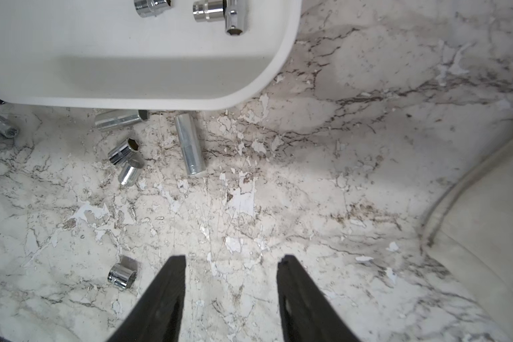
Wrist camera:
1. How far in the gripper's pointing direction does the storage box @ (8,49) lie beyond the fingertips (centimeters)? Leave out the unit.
13.8
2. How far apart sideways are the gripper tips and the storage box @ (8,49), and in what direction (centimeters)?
18.5 left
